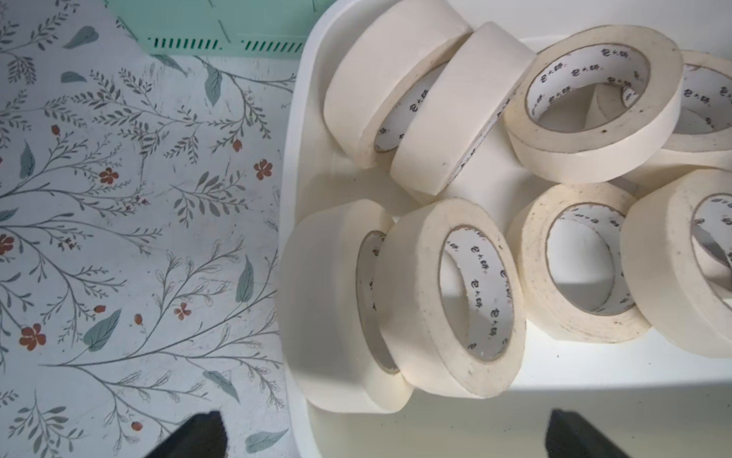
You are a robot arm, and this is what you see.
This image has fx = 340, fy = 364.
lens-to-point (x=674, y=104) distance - 21 cm
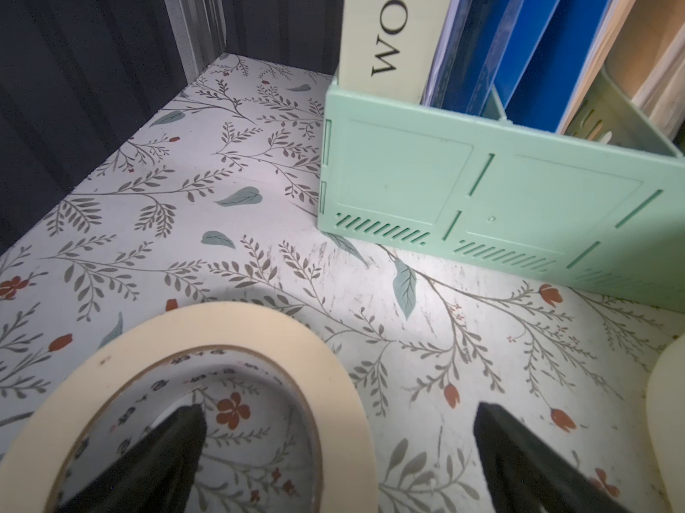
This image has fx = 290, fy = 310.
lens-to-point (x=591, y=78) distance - 17 cm
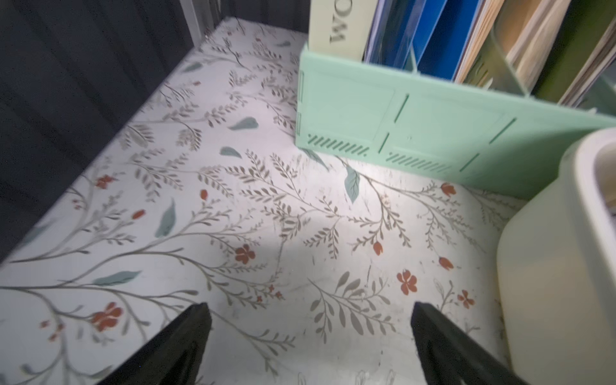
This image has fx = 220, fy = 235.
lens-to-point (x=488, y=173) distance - 20 cm
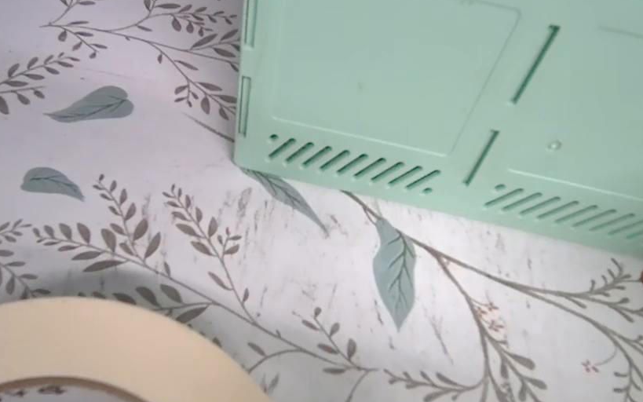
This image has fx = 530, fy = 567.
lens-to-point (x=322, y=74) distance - 16 cm
